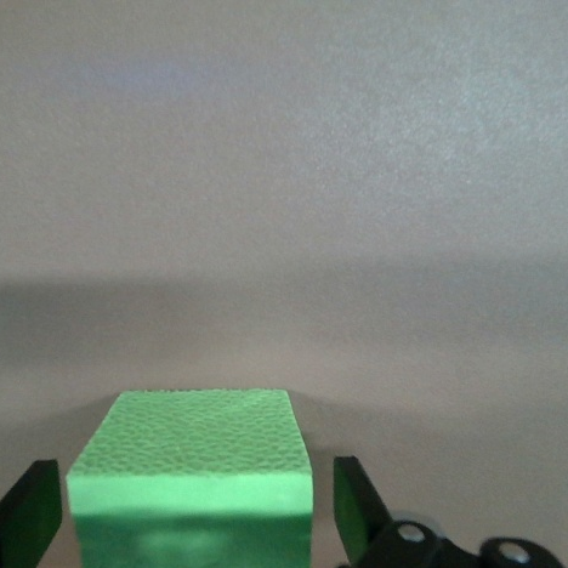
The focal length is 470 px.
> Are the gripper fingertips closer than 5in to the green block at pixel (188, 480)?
Yes
